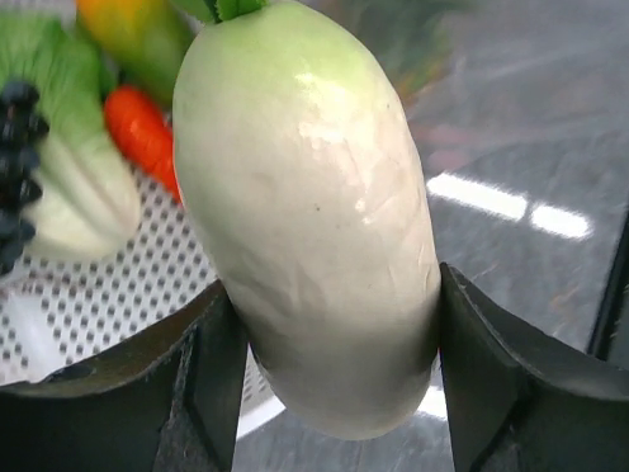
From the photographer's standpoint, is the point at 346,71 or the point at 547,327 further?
the point at 547,327

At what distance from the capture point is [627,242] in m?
0.41

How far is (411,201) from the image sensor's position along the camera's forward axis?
0.11 meters

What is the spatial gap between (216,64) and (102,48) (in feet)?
0.97

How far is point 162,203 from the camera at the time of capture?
39.5 centimetres

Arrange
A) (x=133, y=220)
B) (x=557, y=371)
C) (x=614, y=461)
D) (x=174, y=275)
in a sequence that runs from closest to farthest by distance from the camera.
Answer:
(x=614, y=461) → (x=557, y=371) → (x=133, y=220) → (x=174, y=275)

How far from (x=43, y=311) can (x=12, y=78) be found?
17.8 centimetres

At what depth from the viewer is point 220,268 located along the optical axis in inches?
4.47

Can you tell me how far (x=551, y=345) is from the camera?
0.09 metres

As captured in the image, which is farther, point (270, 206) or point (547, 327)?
point (547, 327)

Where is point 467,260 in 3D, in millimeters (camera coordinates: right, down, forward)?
(127, 20, 407)

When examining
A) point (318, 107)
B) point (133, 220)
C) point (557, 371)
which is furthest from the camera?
point (133, 220)

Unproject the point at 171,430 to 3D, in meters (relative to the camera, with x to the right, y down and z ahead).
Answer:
(-0.022, 0.030, 0.080)

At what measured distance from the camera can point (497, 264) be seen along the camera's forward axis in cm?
40.7

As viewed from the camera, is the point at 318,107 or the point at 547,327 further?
the point at 547,327

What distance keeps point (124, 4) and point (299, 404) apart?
0.30 meters

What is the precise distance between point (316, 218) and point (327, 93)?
0.95 inches

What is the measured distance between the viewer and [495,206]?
40.6 centimetres

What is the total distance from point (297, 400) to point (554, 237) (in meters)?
0.35

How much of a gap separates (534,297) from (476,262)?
0.06 metres

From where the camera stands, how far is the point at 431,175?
40.5cm

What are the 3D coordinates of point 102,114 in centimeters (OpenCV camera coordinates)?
(-14.5, -8.3, 34.7)

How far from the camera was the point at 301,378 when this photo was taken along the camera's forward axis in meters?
0.13
